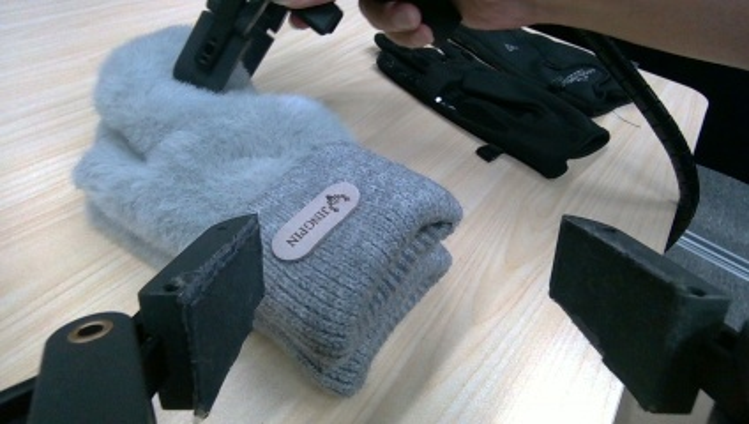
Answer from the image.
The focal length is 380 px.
What would a ruler say the small oval tan tag is, lengthwise (inches)?

approximately 1.6 in

Work out how far the small oval tan tag is from the camera's viewpoint. Report lengths in inches.

approximately 5.8 in

